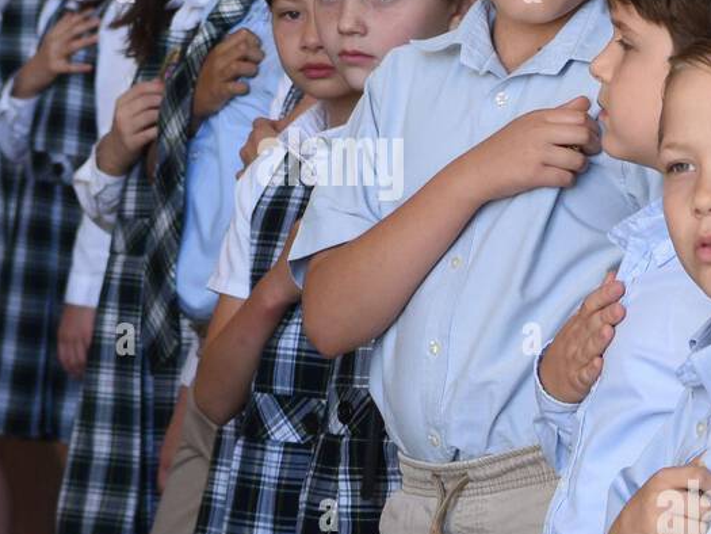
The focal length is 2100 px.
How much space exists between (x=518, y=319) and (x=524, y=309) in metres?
0.01

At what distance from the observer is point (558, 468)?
183 cm

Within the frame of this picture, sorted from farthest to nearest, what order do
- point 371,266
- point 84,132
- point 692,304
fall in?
point 84,132 > point 371,266 > point 692,304

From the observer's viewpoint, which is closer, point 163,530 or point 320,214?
point 320,214

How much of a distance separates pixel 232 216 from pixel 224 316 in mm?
304

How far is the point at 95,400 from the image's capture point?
9.93 feet

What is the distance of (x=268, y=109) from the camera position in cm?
269

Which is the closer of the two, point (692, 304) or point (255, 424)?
point (692, 304)

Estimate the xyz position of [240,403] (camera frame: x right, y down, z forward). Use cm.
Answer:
(-13, 15, 233)

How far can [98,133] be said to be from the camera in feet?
11.2

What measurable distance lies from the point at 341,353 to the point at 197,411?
1.82 feet

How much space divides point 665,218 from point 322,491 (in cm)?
72

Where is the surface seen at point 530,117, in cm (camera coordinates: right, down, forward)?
(15, -13, 180)

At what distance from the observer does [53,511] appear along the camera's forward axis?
397 centimetres

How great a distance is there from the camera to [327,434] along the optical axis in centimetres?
224

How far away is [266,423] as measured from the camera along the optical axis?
2.32 meters

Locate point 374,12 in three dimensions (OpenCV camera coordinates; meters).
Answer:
(0.02, -0.27, 2.19)

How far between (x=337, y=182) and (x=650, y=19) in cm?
48

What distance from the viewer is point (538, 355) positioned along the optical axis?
6.06 ft

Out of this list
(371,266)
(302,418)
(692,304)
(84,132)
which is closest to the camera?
(692,304)

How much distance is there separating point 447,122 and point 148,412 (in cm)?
117

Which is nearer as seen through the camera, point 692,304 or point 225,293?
point 692,304

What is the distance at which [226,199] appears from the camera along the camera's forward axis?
2759 mm
